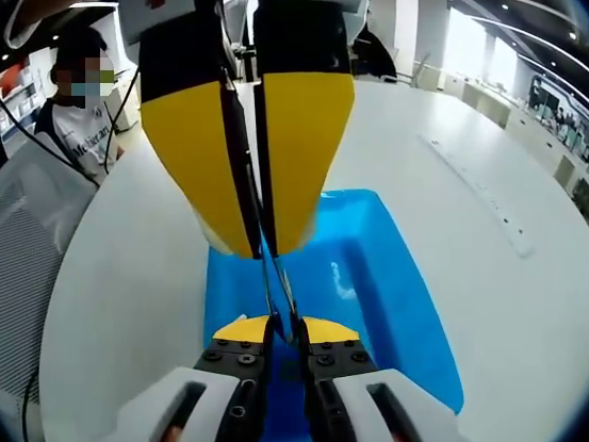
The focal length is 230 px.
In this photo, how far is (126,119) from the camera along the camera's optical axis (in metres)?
2.287

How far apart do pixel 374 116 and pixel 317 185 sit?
1.460 ft

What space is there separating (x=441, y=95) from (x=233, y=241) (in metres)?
1.061

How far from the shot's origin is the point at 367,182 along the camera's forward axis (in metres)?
0.258

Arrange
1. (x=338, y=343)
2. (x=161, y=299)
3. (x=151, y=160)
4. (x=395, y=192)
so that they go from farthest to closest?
(x=151, y=160) > (x=395, y=192) > (x=161, y=299) > (x=338, y=343)

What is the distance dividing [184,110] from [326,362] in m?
0.085

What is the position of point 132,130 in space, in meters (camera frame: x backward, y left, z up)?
(-2.336, 2.228, 1.244)

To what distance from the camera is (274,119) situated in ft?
0.148

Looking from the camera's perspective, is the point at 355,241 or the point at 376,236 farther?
the point at 355,241

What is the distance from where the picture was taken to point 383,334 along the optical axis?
0.445 feet

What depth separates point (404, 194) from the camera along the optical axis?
0.799 feet

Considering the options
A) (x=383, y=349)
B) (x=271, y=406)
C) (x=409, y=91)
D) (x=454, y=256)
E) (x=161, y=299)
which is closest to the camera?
(x=271, y=406)

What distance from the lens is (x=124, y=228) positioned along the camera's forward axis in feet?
0.682

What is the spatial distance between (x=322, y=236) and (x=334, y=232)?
11mm

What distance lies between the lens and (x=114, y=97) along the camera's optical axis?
1.971 m

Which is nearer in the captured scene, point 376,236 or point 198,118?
point 198,118

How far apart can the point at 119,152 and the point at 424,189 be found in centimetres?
100.4

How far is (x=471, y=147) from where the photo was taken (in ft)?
1.171

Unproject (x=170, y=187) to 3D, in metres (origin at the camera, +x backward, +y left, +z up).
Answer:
(-0.255, 0.157, 0.042)

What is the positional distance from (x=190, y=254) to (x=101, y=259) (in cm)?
11.6

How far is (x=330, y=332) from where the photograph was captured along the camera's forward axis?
0.289 feet

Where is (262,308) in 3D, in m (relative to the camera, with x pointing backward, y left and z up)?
(-0.154, 0.023, -0.064)
